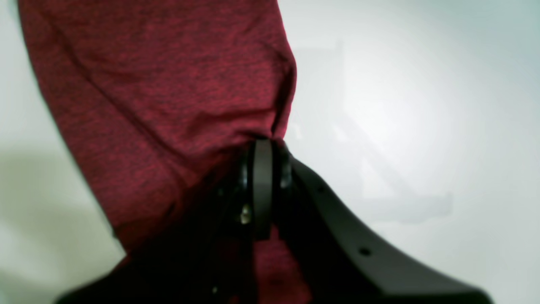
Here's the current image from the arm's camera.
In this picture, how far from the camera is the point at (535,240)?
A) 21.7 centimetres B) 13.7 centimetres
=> B) 13.7 centimetres
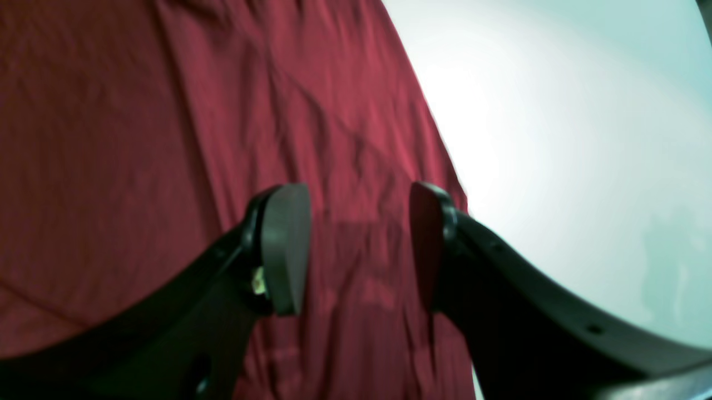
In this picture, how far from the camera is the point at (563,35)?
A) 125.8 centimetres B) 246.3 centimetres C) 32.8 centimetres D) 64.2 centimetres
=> C) 32.8 centimetres
